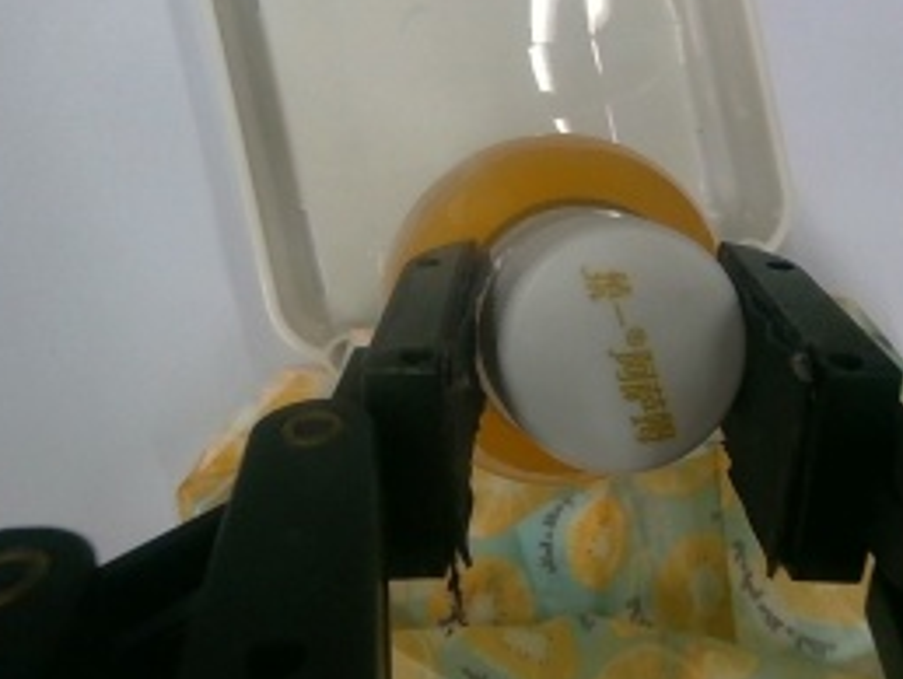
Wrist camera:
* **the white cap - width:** 3 centimeters
